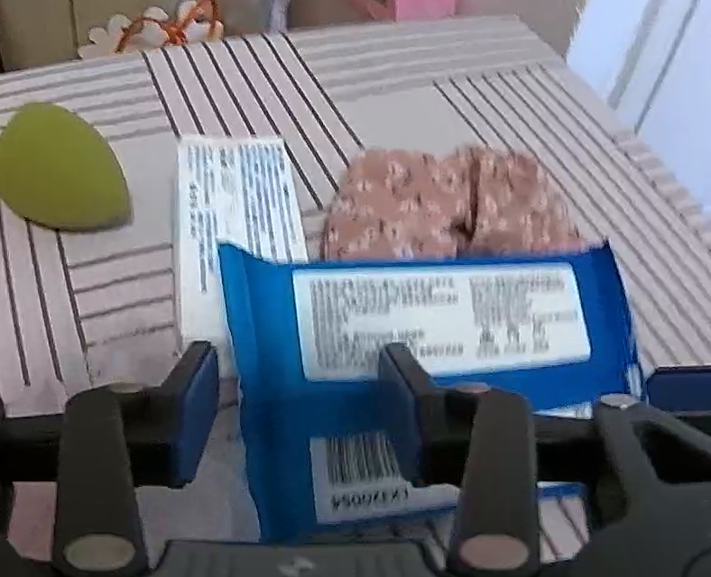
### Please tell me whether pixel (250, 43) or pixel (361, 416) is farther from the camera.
pixel (250, 43)

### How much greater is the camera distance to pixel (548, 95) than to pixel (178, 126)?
60 mm

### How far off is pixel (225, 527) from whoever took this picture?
174 mm

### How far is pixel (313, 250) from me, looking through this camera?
238 mm

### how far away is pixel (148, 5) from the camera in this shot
995 mm

